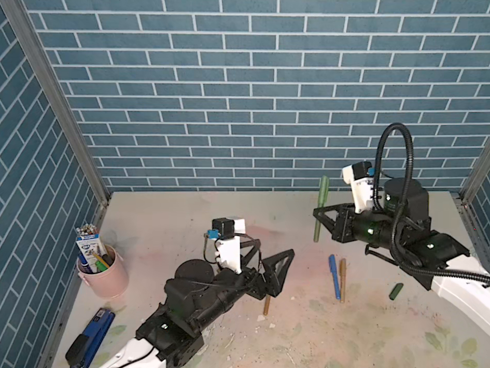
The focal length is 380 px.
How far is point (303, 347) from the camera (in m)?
0.919
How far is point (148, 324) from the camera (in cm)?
57.5
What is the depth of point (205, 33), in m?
0.877
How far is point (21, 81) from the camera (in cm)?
87.2
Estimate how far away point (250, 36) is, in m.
0.879
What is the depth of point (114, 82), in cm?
97.6
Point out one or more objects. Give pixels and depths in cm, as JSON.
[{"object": "blue pen", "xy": [332, 261], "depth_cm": 106.8}, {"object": "pink pen holder cup", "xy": [111, 283], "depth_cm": 95.1}, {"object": "blue stapler", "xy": [81, 354], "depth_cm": 86.5}, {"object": "box in pen cup", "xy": [92, 250], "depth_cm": 89.4}]
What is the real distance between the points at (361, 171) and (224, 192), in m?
0.654
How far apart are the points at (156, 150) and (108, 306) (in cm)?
46.4
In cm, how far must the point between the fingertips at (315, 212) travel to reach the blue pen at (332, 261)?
33.1
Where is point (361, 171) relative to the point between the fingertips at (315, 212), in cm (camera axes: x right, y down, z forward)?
7.2, -6.8, -8.9
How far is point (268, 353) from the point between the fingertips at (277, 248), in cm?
32.0
